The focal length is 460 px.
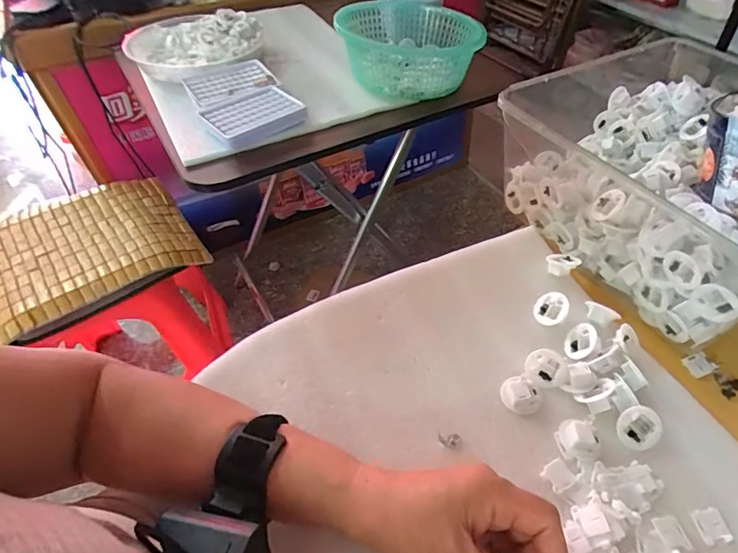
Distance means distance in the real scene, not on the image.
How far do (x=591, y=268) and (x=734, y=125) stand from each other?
17.3 cm

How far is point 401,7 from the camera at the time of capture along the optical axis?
2.723 ft

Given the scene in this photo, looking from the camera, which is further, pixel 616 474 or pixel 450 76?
pixel 450 76

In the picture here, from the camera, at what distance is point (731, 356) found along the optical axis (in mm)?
377

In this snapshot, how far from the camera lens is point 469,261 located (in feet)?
1.463

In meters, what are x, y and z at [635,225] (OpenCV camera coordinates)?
(0.236, -0.045, 0.380)

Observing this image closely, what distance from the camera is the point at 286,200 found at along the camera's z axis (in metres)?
1.525

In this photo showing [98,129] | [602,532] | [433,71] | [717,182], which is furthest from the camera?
[98,129]

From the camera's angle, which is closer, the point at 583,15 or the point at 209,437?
the point at 209,437

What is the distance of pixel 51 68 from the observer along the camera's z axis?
3.471 ft

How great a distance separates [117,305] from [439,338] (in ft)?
2.231

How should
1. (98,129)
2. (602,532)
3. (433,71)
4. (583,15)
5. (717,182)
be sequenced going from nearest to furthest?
1. (602,532)
2. (717,182)
3. (433,71)
4. (98,129)
5. (583,15)

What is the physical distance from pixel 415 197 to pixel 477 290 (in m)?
1.279

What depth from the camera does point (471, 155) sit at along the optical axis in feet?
6.241

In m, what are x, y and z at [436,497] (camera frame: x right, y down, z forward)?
(0.040, 0.127, 0.259)

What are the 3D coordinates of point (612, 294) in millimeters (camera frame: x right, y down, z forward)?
(242, 18, 427)

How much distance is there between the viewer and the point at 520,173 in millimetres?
482

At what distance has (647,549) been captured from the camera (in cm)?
27.8

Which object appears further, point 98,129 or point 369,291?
point 98,129

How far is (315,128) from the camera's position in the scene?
0.712 meters

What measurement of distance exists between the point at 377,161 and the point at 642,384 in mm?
1286

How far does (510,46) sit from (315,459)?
2362 mm

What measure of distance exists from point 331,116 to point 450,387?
19.64 inches
